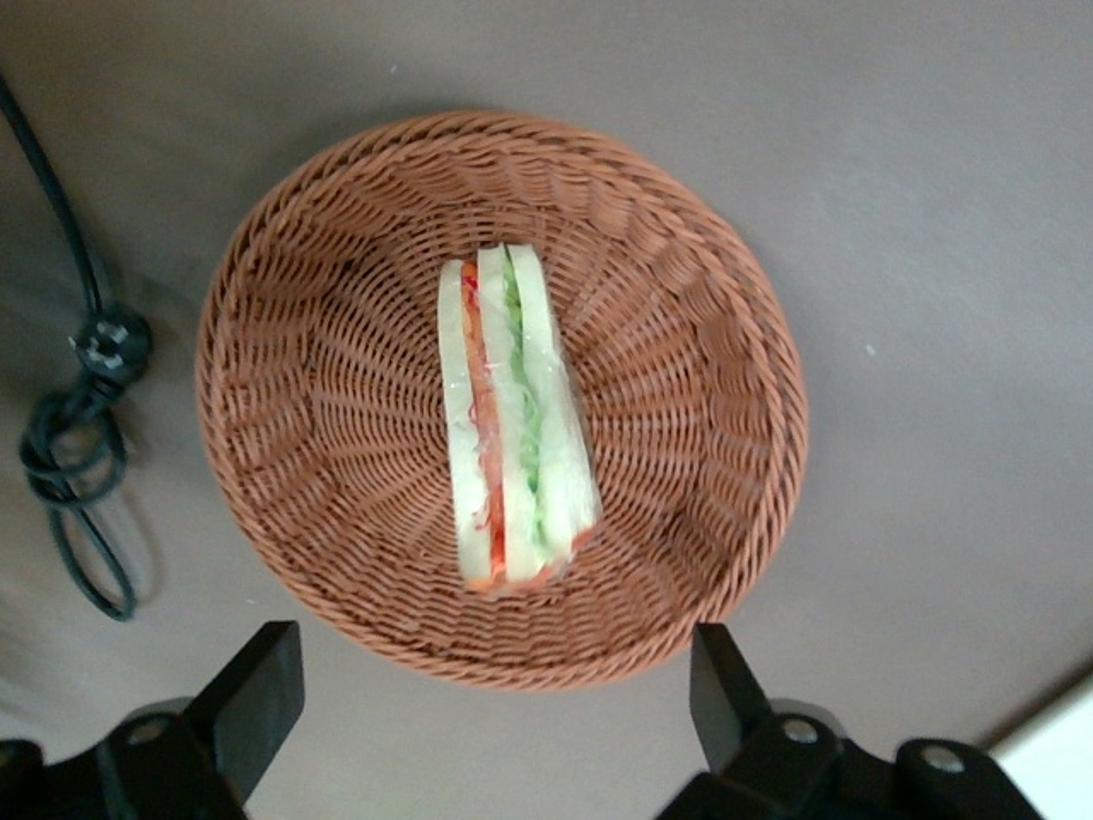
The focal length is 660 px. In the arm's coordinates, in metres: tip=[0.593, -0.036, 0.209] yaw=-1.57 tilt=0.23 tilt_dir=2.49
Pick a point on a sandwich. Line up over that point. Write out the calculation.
Sandwich: at (509, 422)
Where the gripper would land: (556, 463)
Error right in the image ≈ -0.019 m
Error up in the image ≈ 0.014 m
Image right, in the arm's axes = (cos(yaw), sin(yaw)) = (cos(-1.57), sin(-1.57)) = (0.001, -1.000)
Image up, in the arm's axes = (-sin(yaw), cos(yaw)) = (1.000, 0.001)
Move = error right × image right + error up × image up = -0.019 × (0.001, -1.000) + 0.014 × (1.000, 0.001) = (0.014, 0.019) m
New position = tip + move = (0.593, -0.036) + (0.014, 0.019) = (0.607, -0.017) m
Distance to move = √(0.014² + 0.019²) = 0.024 m
Lined up to begin with (within 0.02 m)? 0.024 ≥ 0.02, so no
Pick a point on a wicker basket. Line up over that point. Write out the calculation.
Wicker basket: at (718, 327)
Where the gripper would land: (556, 463)
Error right in the image ≈ 0.065 m
Error up in the image ≈ 0.041 m
Image right, in the arm's axes = (cos(yaw), sin(yaw)) = (cos(-1.57), sin(-1.57)) = (0.001, -1.000)
Image up, in the arm's axes = (-sin(yaw), cos(yaw)) = (1.000, 0.001)
Move = error right × image right + error up × image up = 0.065 × (0.001, -1.000) + 0.041 × (1.000, 0.001) = (0.041, -0.065) m
New position = tip + move = (0.593, -0.036) + (0.041, -0.065) = (0.634, -0.101) m
Distance to move = √(0.041² + (-0.065)²) = 0.077 m
Lined up to begin with (within 0.02 m)? 0.077 ≥ 0.02, so no
